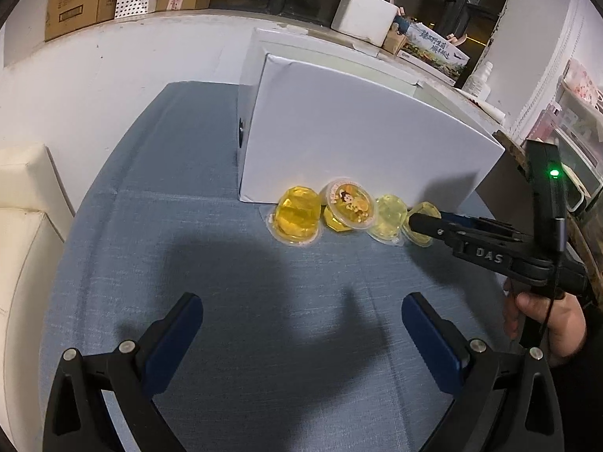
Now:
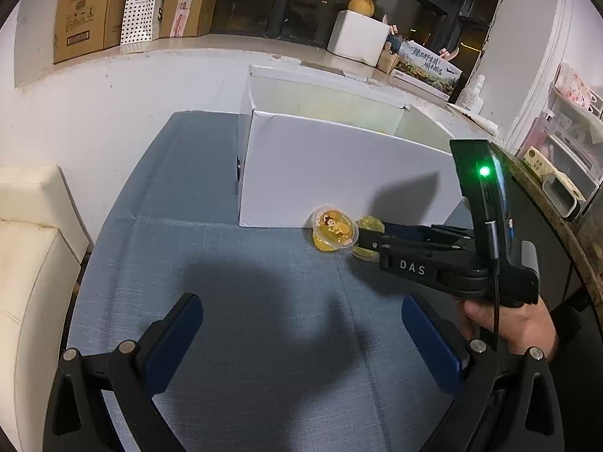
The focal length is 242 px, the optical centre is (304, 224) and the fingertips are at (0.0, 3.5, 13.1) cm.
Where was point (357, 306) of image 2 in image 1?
[380, 298]
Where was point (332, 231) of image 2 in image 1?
[350, 208]
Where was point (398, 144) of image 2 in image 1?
[428, 111]
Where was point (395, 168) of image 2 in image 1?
[422, 140]
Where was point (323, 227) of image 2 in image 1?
[340, 204]
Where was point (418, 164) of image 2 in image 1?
[447, 139]
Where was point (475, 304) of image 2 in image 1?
[526, 296]
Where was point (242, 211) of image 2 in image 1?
[243, 183]
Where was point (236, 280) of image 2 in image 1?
[236, 266]
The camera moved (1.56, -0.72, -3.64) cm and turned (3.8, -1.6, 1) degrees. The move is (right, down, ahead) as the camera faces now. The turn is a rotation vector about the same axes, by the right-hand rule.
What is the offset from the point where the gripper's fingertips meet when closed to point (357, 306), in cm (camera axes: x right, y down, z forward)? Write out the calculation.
Match in image 1: (380, 298)
Lens distortion: small
Without the rotation = (380, 298) rotated by (-3.8, 1.6, -1) degrees = (391, 315)
Parallax in x = 391 - 357 = 34 px
Pixels from centre = 391 - 304 = 87 px
Depth = (focal length * move right - pixels from centre * move ahead) / parallax = (242 * 1.56 - 87 * (-3.64)) / 34 = (377.52 - (-316.68)) / 34 = 694.2 / 34 = 20.4 cm
Right of the camera ≈ 4.7 cm
Down from the camera ≈ 7.3 cm
Offset = (right, down, depth) - fingertips = (4.7, 7.3, 20.4) - (0.0, 3.5, 13.1) = (4.7, 3.8, 7.3) cm
Would the fingertips close on that exact spot? no
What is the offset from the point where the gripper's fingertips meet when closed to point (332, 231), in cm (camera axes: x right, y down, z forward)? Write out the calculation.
Match in image 1: (350, 208)
Lens distortion: small
Without the rotation = (350, 208) rotated by (-3.8, 1.6, -1) degrees = (357, 223)
Parallax in x = 357 - 332 = 25 px
Pixels from centre = 357 - 304 = 53 px
Depth = (focal length * move right - pixels from centre * move ahead) / parallax = (242 * 1.56 - 53 * (-3.64)) / 25 = (377.52 - (-192.92)) / 25 = 570.44 / 25 = 22.8 cm
Right of the camera = (x - centre x) * depth / focal length = (332 - 304) * 22.8 / 242 = 2.6 cm
Down from the camera = (y - centre y) * depth / focal length = (231 - 224) * 22.8 / 242 = 0.7 cm
Offset = (right, down, depth) - fingertips = (2.6, 0.7, 22.8) - (0.0, 3.5, 13.1) = (2.6, -2.8, 9.7) cm
Would the fingertips close on that exact spot? no
